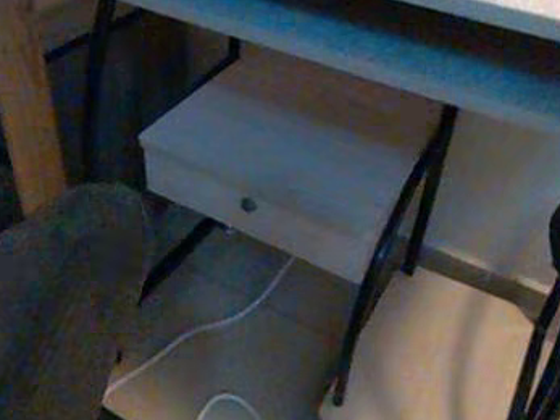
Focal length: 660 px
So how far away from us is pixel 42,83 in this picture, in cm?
The depth is 70.5 centimetres.
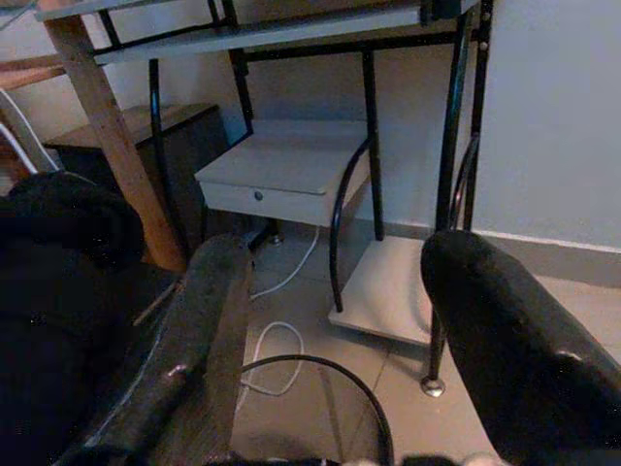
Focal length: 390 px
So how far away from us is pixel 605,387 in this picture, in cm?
The depth is 5.3 centimetres.
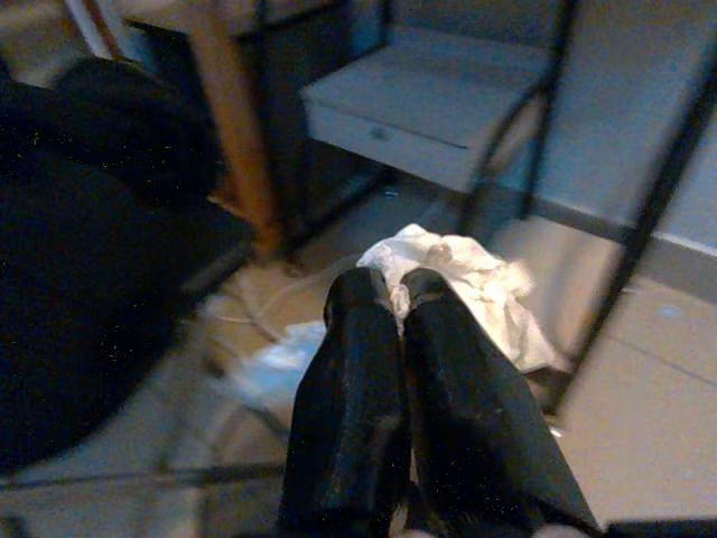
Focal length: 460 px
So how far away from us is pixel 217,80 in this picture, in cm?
The depth is 69.6 centimetres.
